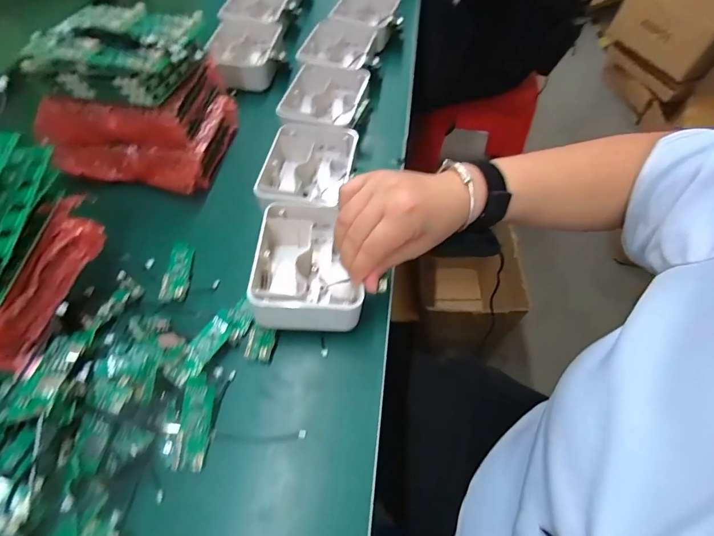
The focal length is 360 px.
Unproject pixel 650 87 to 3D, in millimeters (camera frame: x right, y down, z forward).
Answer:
(1133, -697, 1391)

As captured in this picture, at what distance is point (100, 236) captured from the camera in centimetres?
32.9

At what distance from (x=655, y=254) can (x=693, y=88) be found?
163.9 centimetres

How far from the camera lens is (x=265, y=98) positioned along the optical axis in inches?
22.85

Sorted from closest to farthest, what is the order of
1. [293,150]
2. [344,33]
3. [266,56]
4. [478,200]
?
1. [478,200]
2. [293,150]
3. [266,56]
4. [344,33]

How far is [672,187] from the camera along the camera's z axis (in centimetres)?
28.5

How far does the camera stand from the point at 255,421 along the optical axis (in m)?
0.302

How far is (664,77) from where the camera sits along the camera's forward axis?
1359 mm

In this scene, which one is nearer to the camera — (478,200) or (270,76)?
(478,200)

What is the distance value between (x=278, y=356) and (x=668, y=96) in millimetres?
1817

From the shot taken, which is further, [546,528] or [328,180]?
[328,180]

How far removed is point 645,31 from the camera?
132.5cm

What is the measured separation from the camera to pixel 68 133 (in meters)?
0.408

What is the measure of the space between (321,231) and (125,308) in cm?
20.9

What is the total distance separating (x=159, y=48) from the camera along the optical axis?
1.177 feet

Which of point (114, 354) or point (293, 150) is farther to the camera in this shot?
point (293, 150)

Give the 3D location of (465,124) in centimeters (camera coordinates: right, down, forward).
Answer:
(41.1, -54.3, 136.4)

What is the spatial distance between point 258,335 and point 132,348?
10.7 centimetres

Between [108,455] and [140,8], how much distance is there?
46.1cm

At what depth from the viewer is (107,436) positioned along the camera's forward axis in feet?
0.879

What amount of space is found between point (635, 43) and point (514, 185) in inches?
60.51

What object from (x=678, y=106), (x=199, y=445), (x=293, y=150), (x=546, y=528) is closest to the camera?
(x=546, y=528)

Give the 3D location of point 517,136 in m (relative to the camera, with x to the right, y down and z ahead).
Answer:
(0.654, -0.535, 1.468)
